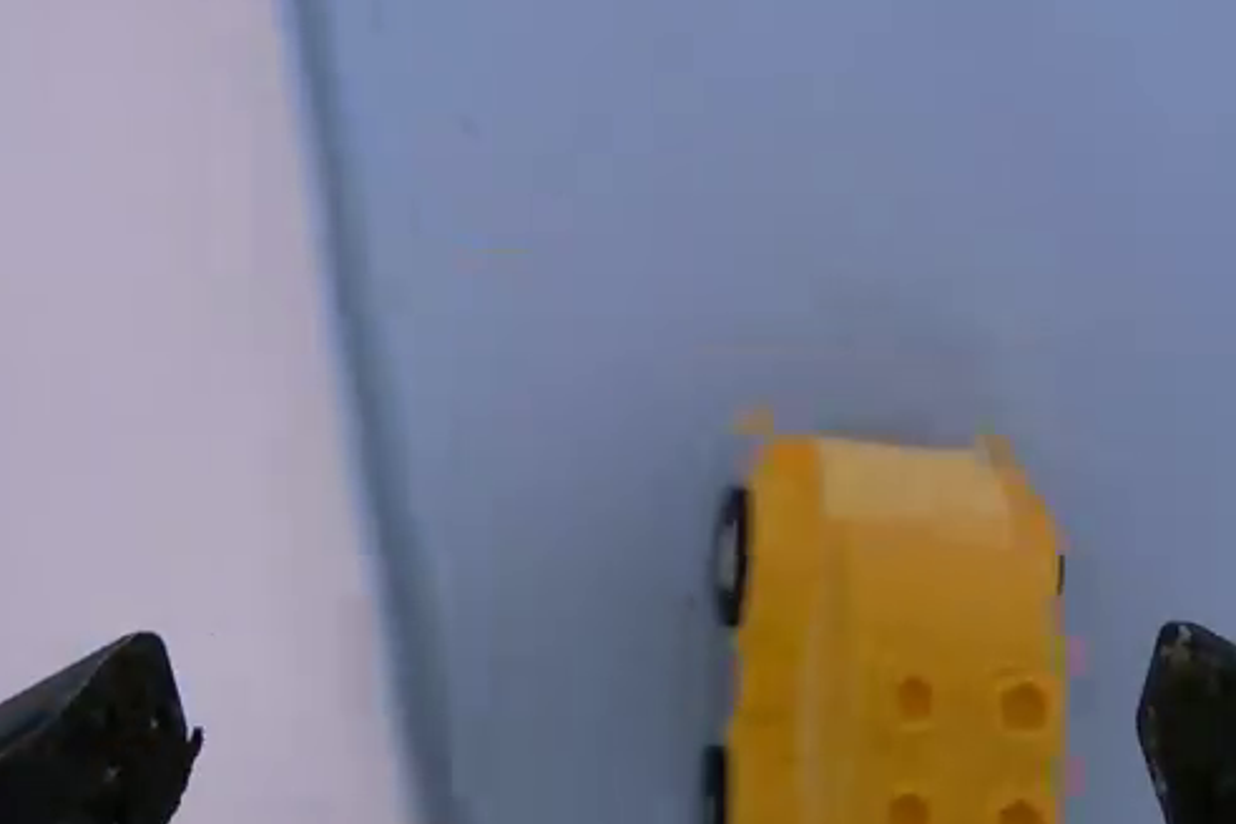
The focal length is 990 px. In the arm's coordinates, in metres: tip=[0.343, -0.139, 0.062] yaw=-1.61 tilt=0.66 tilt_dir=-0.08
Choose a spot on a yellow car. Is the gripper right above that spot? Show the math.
Yellow car: pixel (905, 591)
Where the gripper would land: (647, 607)
Offset right in the image ≈ 0.036 m
Offset up in the image ≈ 0.005 m
Image right, in the arm's axes = (cos(yaw), sin(yaw)) = (cos(-1.61), sin(-1.61)) = (-0.039, -0.999)
Image up, in the arm's axes = (-sin(yaw), cos(yaw)) = (0.999, -0.039)
Move = offset right * image right + offset up * image up = 0.036 * (-0.039, -0.999) + 0.005 * (0.999, -0.039) = (0.004, -0.036) m
Target = tip + move = (0.343, -0.139) + (0.004, -0.036) = (0.347, -0.175) m
Length of the move = sqrt(0.004^2 + (-0.036)^2) = 0.036 m
Lined up (within 0.02 m)? 0.036 >= 0.02, so no
